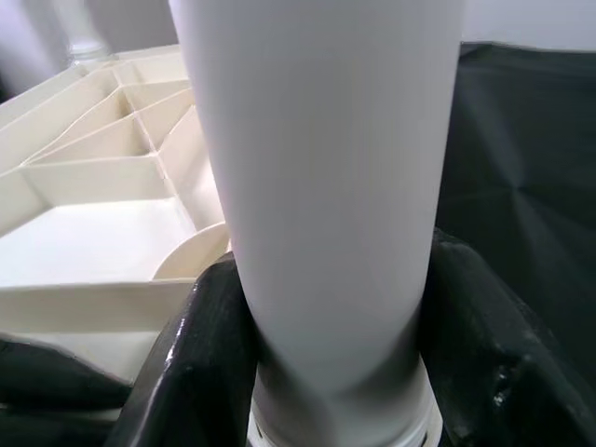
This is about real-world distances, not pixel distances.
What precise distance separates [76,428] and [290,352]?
0.097 metres

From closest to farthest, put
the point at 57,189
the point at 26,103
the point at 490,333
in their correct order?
1. the point at 490,333
2. the point at 57,189
3. the point at 26,103

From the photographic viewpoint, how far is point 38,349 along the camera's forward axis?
0.126 meters

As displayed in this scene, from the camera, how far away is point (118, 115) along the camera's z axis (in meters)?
0.341

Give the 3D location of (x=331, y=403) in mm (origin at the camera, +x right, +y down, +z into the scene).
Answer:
(6, 34, 70)

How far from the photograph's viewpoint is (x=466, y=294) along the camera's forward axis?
2.40 inches

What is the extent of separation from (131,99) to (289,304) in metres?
0.372

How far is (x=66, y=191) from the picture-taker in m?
0.265

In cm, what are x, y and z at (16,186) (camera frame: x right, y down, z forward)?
(-19.2, -2.2, 25.7)

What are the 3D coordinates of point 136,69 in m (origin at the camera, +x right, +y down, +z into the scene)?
(-0.192, -0.179, 0.450)

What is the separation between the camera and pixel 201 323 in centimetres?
6.1

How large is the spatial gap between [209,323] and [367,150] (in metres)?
0.036

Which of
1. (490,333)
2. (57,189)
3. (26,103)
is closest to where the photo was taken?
(490,333)

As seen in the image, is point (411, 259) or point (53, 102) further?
point (53, 102)

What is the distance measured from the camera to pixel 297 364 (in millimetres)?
67

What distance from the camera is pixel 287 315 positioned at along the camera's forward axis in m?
0.061

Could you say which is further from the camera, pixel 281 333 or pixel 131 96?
pixel 131 96

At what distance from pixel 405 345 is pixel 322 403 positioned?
0.063 ft

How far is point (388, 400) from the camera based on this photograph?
0.072 meters

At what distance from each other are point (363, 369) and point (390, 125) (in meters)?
0.042

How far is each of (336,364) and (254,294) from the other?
0.061 ft

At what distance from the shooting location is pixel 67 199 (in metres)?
0.267
